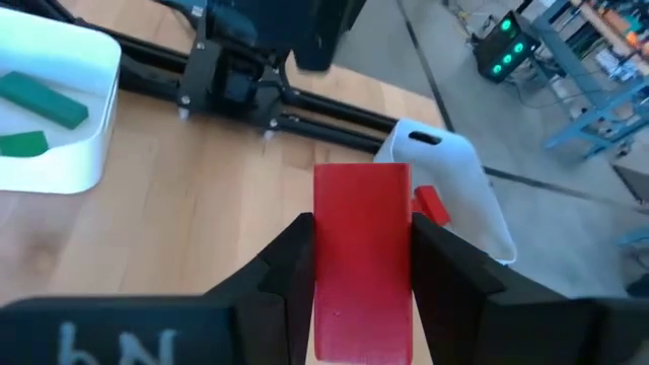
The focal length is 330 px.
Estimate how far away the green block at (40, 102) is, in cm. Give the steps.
Real size ~ 2.7 cm
Opposite edges: (36, 112), (48, 88)
Apparent size = sqrt((48 - 36)**2 + (112 - 88)**2) = 27 px
Distance from the camera = focal length * real size / apparent size = 330 * 2.7 / 27 = 33.0 cm
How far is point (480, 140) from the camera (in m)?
2.299
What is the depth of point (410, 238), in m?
0.095
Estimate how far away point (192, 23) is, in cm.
49.4
